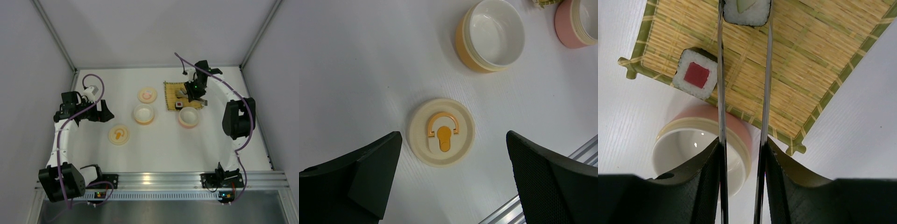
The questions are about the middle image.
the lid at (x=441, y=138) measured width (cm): 11.4
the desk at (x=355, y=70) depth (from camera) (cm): 26.3
